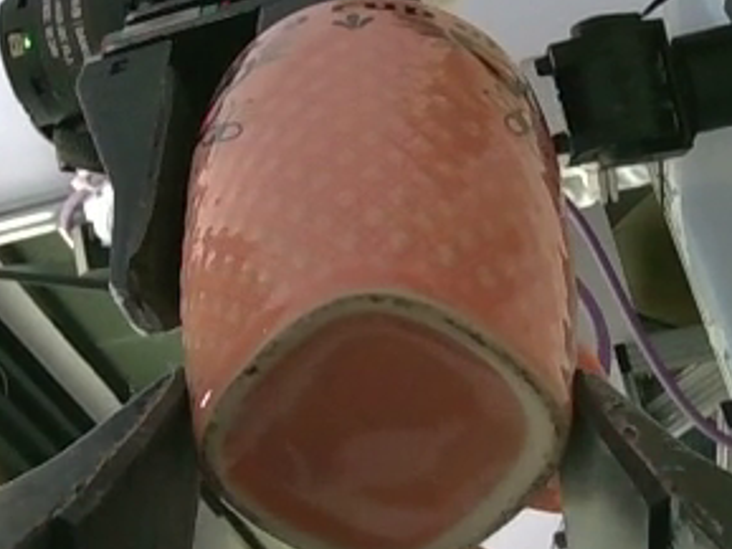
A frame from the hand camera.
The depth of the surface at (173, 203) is 18 cm.
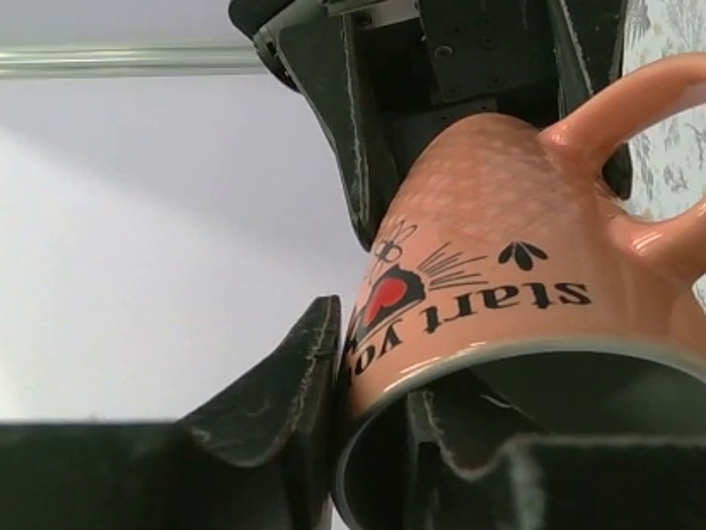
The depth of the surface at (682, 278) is 10 cm.
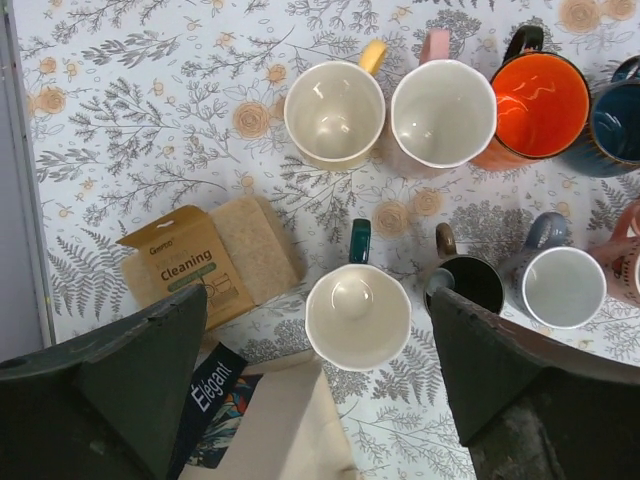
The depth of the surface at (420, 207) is 41 cm.
